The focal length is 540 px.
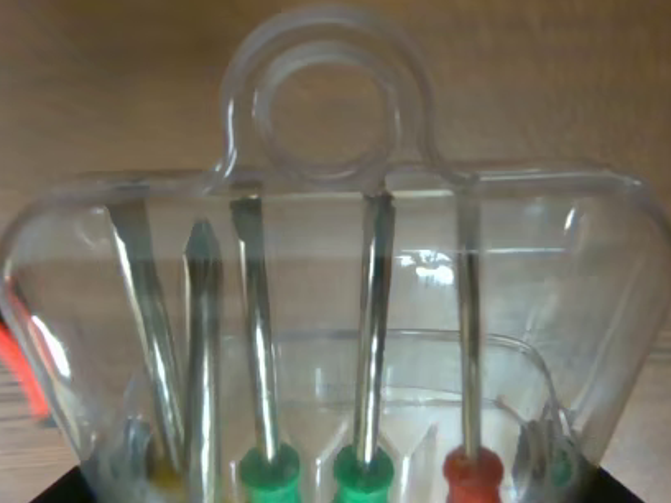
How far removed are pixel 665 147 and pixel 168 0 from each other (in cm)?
19.4

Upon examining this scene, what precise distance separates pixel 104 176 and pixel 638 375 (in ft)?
0.832

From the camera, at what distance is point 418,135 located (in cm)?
19.8

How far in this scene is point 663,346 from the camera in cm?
24.9

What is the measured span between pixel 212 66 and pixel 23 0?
6.5cm

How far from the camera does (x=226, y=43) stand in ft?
0.609

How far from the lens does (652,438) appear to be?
27.3 cm

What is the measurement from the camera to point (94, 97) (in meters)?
0.190

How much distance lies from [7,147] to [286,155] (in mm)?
103

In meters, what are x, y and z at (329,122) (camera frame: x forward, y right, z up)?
(0.195, -0.002, 0.047)

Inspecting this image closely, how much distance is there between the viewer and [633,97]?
0.202m

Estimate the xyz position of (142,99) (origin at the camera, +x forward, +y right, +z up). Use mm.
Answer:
(191, -70, 55)

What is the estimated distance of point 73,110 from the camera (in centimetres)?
19.1

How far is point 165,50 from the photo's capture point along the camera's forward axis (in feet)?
0.607

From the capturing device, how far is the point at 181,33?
18.3cm

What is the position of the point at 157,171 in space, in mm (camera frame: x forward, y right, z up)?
(201, -68, 30)

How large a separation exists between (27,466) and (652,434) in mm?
311
